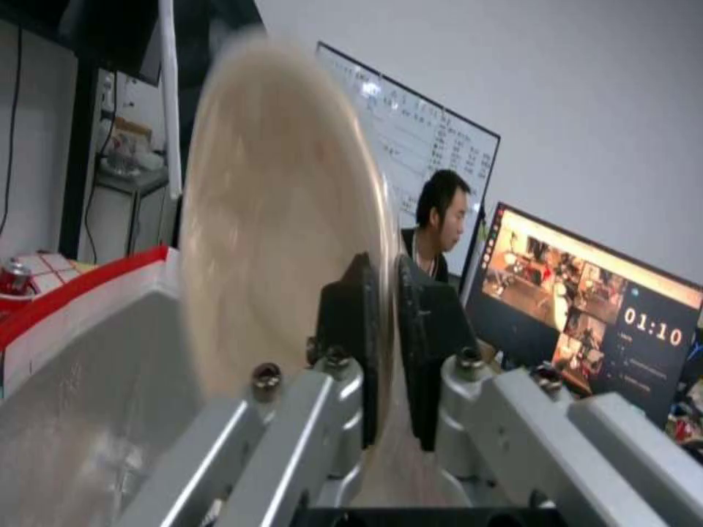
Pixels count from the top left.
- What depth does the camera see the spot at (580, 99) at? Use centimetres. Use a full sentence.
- From the viewpoint of this photo, the spot at (580, 99) is 277 centimetres away.
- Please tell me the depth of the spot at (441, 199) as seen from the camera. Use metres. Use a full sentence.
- The z-distance from the camera to the spot at (441, 199) is 1.64 metres.
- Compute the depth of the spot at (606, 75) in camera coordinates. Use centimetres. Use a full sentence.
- The spot at (606, 75) lies at roughly 277 centimetres from the camera.
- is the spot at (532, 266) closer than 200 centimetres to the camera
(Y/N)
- Y
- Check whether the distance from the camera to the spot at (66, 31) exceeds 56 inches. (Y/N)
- N
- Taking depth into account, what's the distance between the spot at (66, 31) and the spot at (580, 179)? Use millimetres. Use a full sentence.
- The spot at (66, 31) and the spot at (580, 179) are 3274 millimetres apart.
